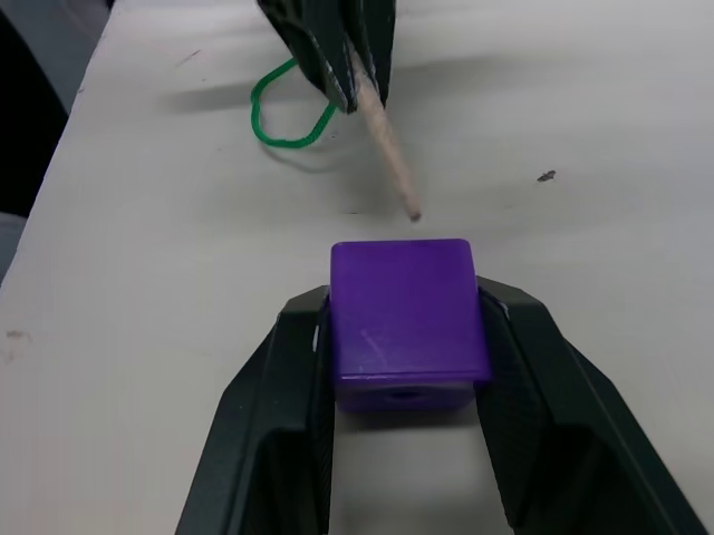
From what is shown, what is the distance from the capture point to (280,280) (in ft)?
0.35

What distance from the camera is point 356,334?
0.08m

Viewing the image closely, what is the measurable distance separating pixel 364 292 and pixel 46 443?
0.07 m

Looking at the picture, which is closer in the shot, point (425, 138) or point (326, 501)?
point (326, 501)

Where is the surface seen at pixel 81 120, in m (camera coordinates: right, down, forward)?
(-0.093, -0.049, 0.146)

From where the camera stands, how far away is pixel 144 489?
8.0cm

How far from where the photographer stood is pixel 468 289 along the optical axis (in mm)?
82

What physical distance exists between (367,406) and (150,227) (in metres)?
0.08

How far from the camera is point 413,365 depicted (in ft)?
0.24

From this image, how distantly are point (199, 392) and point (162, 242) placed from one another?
44 mm

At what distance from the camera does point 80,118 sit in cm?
14.7

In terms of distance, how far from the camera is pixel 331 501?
0.08 m

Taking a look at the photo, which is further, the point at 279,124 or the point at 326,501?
the point at 279,124

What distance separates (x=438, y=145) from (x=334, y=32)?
0.06 metres

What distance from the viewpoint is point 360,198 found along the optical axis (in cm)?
12.0

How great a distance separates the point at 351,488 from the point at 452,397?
26mm

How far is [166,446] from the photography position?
0.09 meters

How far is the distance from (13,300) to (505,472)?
119 millimetres

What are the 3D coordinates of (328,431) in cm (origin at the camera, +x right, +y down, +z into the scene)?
(-0.5, 2.7, 7.1)

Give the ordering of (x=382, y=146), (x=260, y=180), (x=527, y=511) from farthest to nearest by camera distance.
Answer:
(x=260, y=180)
(x=382, y=146)
(x=527, y=511)

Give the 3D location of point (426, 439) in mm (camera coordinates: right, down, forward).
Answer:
(14, 35, 86)

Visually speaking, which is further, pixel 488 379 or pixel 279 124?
pixel 279 124

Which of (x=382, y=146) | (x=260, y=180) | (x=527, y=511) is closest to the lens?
(x=527, y=511)
